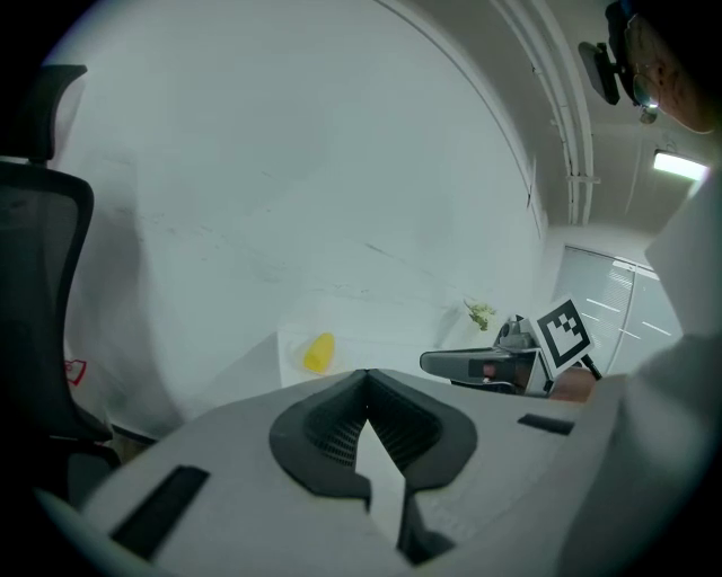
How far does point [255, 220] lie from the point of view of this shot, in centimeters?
Maybe 34.3 centimeters.

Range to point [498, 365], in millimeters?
139 millimeters.

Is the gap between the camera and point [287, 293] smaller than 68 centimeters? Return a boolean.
True

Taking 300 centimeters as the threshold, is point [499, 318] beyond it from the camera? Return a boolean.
False

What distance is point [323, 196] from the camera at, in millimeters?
395 millimeters or so.

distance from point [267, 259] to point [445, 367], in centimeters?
They're about 41.7 centimeters apart.

